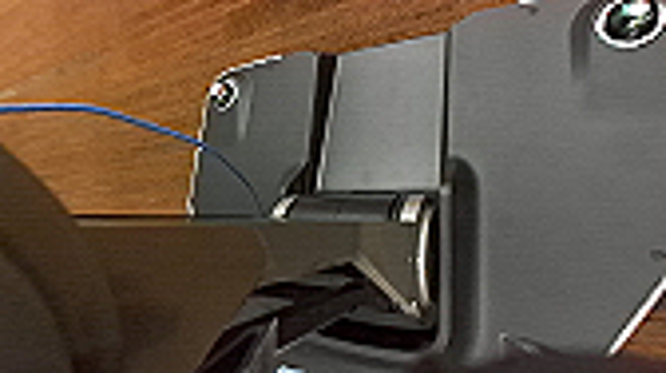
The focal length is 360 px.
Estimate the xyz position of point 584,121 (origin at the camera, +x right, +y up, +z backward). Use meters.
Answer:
(0.259, 0.067, -0.366)

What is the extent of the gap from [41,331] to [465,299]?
13.84 inches

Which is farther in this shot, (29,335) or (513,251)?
(513,251)

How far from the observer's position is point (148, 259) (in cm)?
11.9

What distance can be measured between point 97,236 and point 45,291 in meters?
0.026

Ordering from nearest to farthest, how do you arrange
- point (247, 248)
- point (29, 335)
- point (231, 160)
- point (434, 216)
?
point (29, 335) < point (247, 248) < point (434, 216) < point (231, 160)

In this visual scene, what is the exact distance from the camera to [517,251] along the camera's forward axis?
0.359 meters

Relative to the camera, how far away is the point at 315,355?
0.412 meters

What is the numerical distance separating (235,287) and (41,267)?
0.074m

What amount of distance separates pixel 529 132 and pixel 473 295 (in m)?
0.181

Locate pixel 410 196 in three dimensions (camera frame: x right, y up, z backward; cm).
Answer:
(7.7, -1.0, -35.1)

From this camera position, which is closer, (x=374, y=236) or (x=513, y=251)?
(x=374, y=236)

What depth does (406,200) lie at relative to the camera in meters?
0.348

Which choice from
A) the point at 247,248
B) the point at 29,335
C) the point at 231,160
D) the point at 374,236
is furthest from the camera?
the point at 231,160

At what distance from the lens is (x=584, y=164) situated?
362 millimetres

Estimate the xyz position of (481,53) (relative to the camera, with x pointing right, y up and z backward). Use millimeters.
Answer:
(175, 156, -419)

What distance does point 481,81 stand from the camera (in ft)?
1.351

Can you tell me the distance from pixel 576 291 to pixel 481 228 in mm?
103

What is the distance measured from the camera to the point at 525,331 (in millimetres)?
346

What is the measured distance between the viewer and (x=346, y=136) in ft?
1.720

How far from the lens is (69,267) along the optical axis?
0.294 feet

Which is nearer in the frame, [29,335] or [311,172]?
[29,335]

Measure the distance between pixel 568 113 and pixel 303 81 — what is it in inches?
13.79
